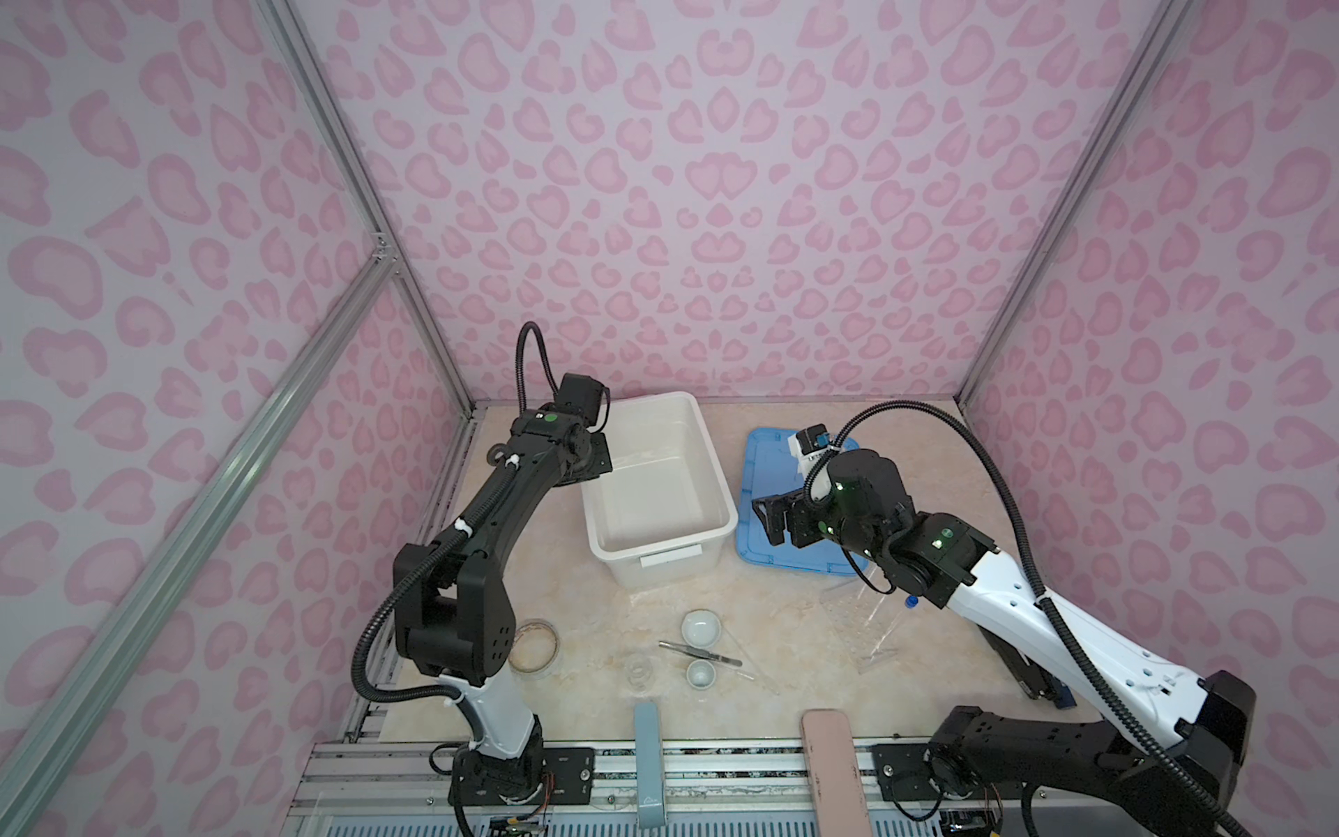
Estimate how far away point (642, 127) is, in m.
0.834
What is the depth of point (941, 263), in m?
1.000
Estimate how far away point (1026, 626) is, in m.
0.460
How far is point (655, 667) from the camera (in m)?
0.851
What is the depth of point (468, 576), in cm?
46.2
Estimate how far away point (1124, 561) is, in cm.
83.1
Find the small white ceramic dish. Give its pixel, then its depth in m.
(701, 674), 0.832 m
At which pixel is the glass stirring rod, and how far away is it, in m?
(734, 638), 0.880 m
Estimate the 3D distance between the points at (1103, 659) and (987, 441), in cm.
87.5
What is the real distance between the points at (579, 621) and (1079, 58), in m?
1.161
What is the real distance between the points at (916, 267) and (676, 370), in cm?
53.6
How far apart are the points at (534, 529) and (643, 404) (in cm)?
32.7
